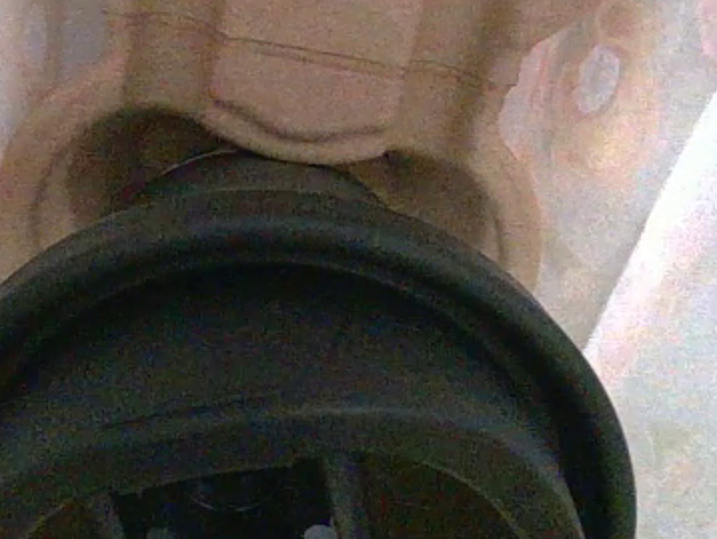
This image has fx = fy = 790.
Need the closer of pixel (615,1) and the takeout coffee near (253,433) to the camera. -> the takeout coffee near (253,433)
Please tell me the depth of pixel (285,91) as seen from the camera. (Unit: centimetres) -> 13.5 cm
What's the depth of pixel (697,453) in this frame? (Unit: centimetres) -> 24.4 cm
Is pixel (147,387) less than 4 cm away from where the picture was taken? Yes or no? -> no
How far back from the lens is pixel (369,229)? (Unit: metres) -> 0.083 m
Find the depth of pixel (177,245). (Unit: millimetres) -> 80 mm
